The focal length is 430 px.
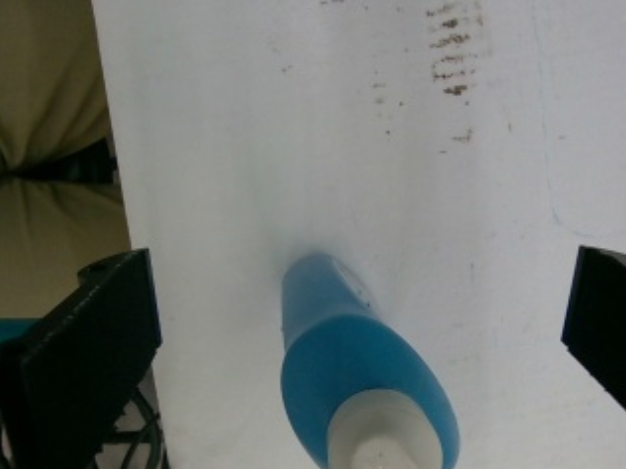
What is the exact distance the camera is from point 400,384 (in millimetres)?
132

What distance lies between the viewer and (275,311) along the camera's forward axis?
30.7cm

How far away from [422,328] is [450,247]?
0.205ft

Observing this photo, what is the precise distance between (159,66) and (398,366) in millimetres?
255

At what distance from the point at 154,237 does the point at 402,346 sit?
210 mm

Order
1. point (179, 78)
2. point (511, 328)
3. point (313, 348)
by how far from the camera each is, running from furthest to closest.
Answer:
point (511, 328) → point (179, 78) → point (313, 348)

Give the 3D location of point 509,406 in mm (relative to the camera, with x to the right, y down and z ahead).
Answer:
(147, 129, 321)

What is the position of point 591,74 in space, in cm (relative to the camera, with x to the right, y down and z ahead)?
(19.9, -11.4, 30.6)

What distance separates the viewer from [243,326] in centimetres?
30.7

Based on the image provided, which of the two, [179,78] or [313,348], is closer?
[313,348]

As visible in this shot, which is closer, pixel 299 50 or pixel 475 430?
pixel 299 50

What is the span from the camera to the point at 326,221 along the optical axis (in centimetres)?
30.5

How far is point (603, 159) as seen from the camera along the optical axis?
31.1cm

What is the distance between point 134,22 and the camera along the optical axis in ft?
0.948

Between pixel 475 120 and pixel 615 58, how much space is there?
110mm

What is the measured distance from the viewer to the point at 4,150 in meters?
0.433

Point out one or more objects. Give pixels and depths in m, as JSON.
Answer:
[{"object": "bottle", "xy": [360, 380], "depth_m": 0.133}]

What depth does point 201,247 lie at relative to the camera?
30.2cm
